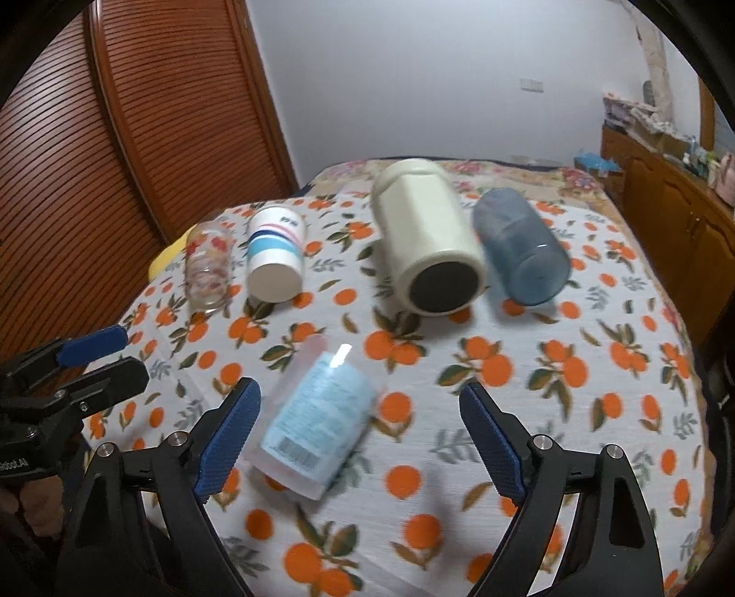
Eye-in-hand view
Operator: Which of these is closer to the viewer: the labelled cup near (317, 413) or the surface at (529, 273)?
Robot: labelled cup near (317, 413)
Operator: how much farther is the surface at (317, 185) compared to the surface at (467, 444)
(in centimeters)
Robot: 102.5
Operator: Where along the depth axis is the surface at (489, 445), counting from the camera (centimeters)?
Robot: 8.1
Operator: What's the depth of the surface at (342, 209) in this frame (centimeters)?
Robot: 38.5
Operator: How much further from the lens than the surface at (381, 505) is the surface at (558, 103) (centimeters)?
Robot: 108.9
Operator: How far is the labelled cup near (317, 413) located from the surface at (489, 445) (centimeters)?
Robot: 7.9
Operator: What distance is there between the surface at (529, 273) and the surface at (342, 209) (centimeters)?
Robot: 27.7
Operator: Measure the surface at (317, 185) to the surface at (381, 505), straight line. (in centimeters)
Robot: 123.9
